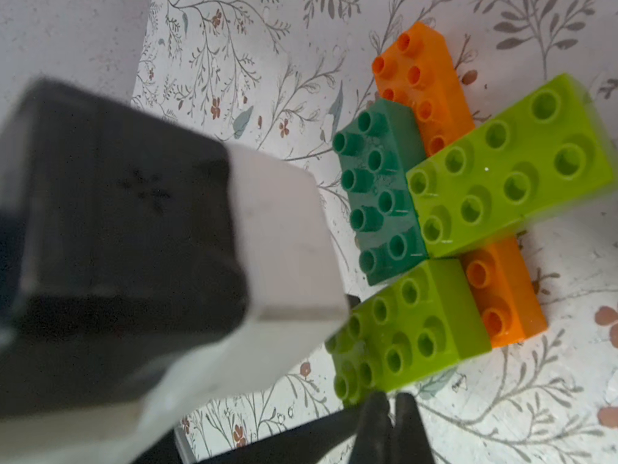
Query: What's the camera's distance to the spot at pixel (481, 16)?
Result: 160mm.
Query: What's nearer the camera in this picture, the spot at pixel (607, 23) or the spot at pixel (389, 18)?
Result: The spot at pixel (607, 23).
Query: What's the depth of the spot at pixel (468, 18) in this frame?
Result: 165mm.
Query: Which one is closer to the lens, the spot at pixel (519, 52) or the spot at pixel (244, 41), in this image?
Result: The spot at pixel (519, 52).
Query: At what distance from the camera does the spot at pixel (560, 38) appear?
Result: 133mm.
